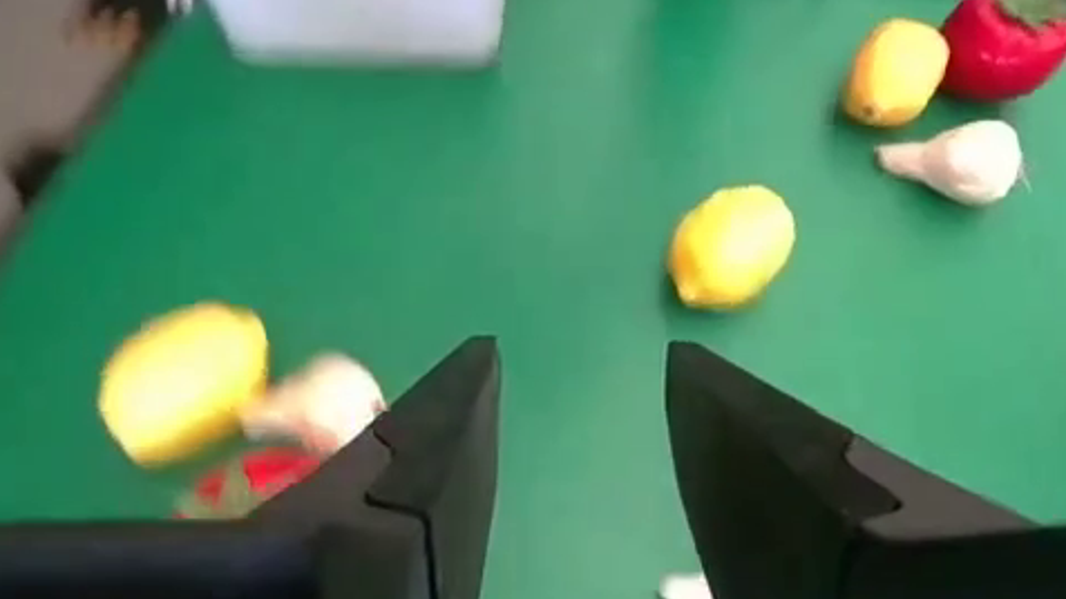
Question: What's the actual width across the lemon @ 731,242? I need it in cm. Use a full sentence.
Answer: The lemon @ 731,242 is approximately 6.8 centimeters in width.

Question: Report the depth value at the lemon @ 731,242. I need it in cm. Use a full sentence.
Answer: The depth of the lemon @ 731,242 is 33.5 centimeters.

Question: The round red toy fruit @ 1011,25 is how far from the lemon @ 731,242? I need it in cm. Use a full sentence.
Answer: The lemon @ 731,242 and the round red toy fruit @ 1011,25 sit about 22.9 centimeters from each other.

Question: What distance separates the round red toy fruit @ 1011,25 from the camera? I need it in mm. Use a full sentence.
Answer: The camera is separated from the round red toy fruit @ 1011,25 by 406 millimeters.

